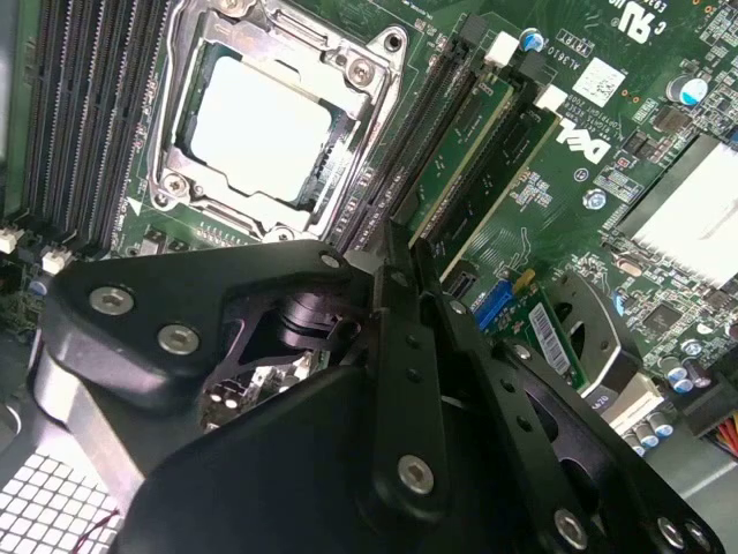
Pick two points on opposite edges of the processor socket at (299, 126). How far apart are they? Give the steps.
True size ≈ 7.6 cm
Endpoints: (165, 98), (374, 143)
Size in the image = √((374 - 165)² + (143 - 98)²) = 214 px
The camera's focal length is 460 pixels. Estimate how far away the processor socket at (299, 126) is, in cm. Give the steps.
Distance from the camera = focal length × true size / size in the image = 460 × 7.6 / 214 = 16.3 cm
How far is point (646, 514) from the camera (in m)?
0.083
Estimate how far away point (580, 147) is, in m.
0.162
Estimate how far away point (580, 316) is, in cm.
14.5
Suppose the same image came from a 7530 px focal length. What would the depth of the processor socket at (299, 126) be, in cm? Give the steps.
Distance from the camera = focal length × true size / size in the image = 7530 × 7.6 / 214 = 267.4 cm
